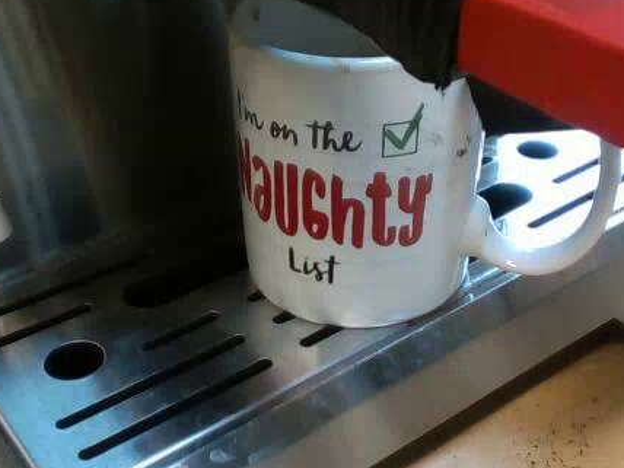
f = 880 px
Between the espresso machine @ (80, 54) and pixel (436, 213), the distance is 13cm.
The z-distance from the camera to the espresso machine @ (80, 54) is 30cm.
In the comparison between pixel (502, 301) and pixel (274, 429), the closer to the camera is pixel (274, 429).
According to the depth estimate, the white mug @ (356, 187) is 26cm from the camera.
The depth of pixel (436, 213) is 27cm.
